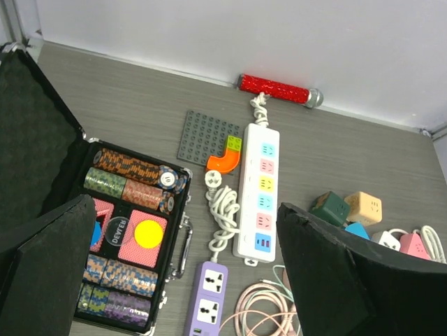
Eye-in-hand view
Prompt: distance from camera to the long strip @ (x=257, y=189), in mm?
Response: About 628 mm

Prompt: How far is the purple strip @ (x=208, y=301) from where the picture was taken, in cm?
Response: About 50.9 cm

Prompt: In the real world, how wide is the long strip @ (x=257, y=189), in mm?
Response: About 87 mm

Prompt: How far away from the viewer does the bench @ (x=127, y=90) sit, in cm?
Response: About 67.4 cm

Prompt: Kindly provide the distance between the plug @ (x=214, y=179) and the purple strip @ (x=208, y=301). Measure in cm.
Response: About 21.9 cm

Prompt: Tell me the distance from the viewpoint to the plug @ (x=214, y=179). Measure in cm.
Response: About 59.1 cm

